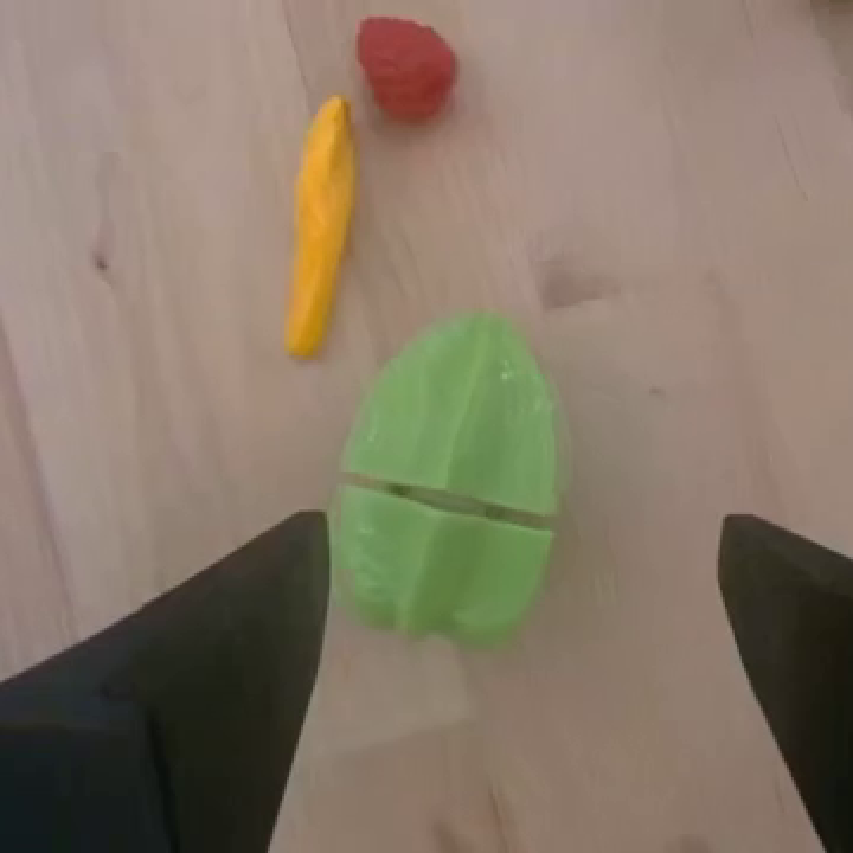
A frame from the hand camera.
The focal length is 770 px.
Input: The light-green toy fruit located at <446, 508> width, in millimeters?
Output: Something like 49 mm.
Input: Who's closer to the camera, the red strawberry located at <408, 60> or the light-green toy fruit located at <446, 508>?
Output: The light-green toy fruit is closer.
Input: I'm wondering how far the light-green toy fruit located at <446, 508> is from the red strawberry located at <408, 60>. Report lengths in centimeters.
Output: It's about 11.2 cm.
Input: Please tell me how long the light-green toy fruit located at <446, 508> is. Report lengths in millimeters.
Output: Somewhere around 73 mm.
